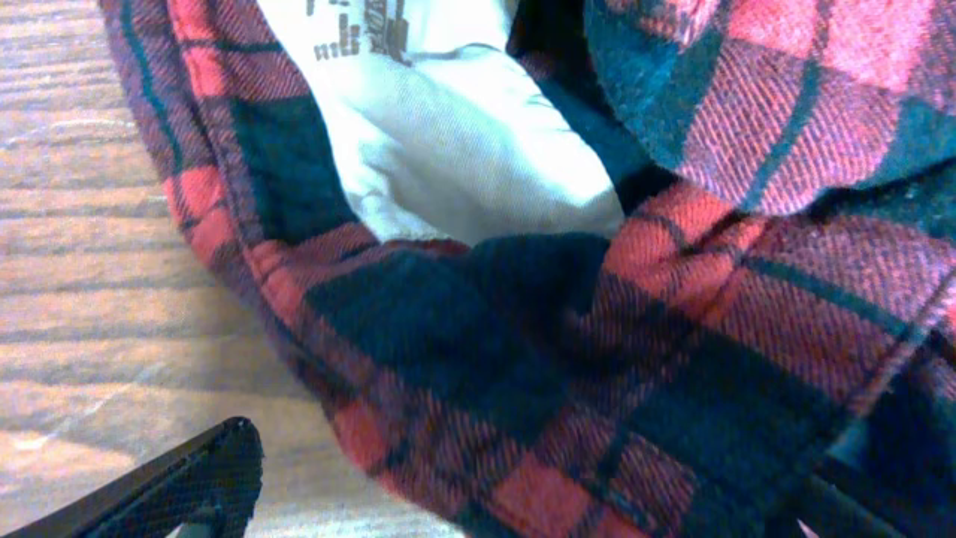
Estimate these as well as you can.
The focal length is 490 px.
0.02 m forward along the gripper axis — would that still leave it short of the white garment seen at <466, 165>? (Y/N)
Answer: Y
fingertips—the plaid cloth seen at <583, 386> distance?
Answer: About 26 mm from the plaid cloth seen at <583, 386>.
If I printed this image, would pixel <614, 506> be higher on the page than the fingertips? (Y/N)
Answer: N.
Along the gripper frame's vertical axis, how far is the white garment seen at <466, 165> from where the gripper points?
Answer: In the gripper's frame, the vertical correction needed to align with the white garment seen at <466, 165> is 46 mm up.
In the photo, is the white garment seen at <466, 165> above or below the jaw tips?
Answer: In the photo, the white garment seen at <466, 165> is above the jaw tips.
